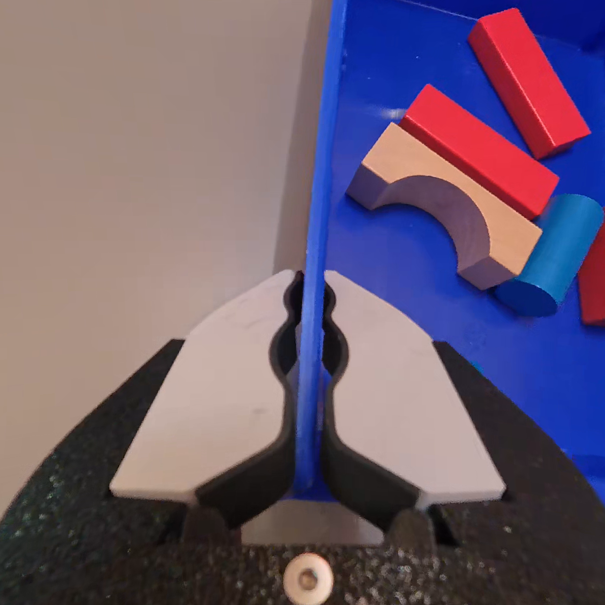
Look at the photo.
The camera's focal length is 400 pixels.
> Distance from the plain wooden arch block @ <442, 203> to the blue cylinder @ <555, 253>? A rough figure will do. Tell me briefly.
Around 6 cm.
> Tell me the distance from the viewpoint to the pale grey table @ <69, 117>. A rough figure will do. Answer in a sentence.
Its depth is about 20 cm.
> How far does the plain wooden arch block @ <442, 203> lie from the point of view of this shot? A rough figure will do. Tell me briefly.
20 cm, roughly.
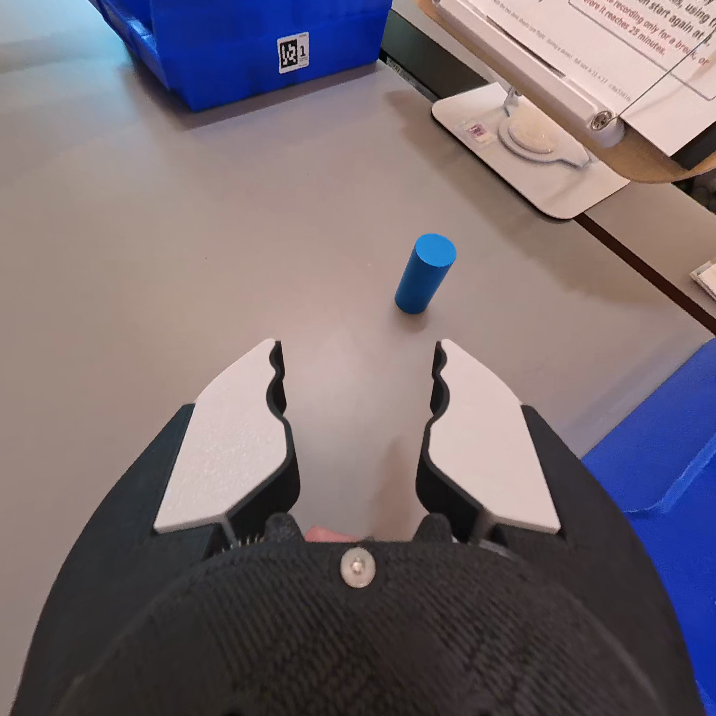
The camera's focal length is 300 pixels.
> Distance from the grey table @ <155, 232> to the surface at <258, 272>? A rough figure will do. Tell me briefly.
Around 10 cm.
> Tell me the distance from the viewpoint to the blue bin @ <251, 50>. A rough figure will do. Answer in a sentence.
Its depth is about 31 cm.
> How far does the grey table @ <155, 232> lie from the point of view of this shot? A rough figure will do. Tell me briefly.
26 cm, roughly.
